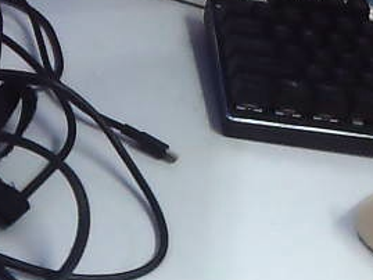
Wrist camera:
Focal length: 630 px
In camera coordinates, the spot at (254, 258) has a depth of 29.2cm.
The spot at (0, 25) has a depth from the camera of 37.9cm.
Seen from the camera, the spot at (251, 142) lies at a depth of 36.8cm.
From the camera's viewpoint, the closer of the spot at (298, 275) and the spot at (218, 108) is the spot at (298, 275).
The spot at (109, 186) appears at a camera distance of 30.9cm.
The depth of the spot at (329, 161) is 37.1cm.
